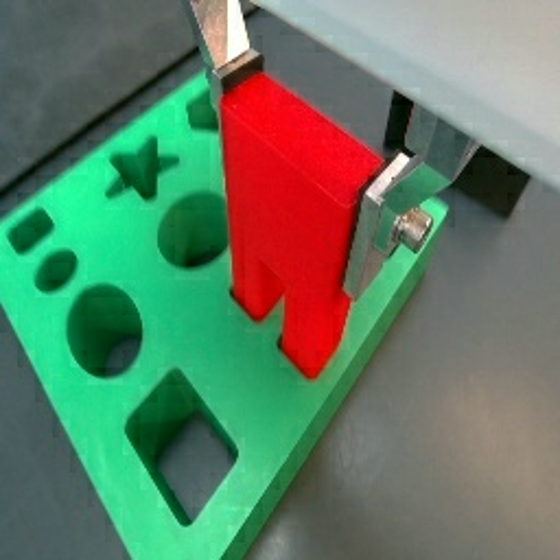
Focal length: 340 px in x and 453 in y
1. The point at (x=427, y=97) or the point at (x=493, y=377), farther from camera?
The point at (x=493, y=377)
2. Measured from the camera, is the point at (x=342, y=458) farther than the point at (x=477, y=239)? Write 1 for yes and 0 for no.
0
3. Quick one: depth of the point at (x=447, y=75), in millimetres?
63 mm
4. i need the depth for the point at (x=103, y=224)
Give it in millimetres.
234 mm
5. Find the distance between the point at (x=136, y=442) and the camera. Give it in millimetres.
181 mm
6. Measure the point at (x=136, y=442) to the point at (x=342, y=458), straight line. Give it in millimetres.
118 mm
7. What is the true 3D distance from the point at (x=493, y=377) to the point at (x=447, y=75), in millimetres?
211 mm
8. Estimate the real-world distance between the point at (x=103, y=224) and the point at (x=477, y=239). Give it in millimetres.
285 mm
